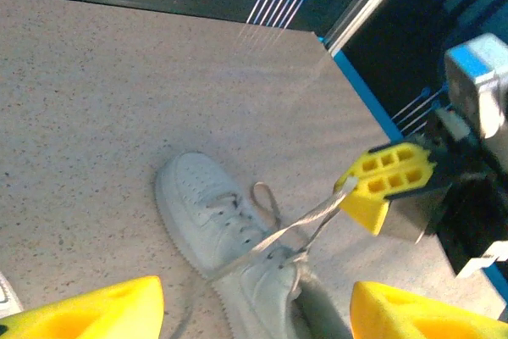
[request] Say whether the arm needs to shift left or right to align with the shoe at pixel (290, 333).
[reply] Right
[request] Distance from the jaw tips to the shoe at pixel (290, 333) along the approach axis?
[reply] 11 cm
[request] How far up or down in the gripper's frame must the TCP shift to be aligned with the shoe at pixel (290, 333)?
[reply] Down 16 cm
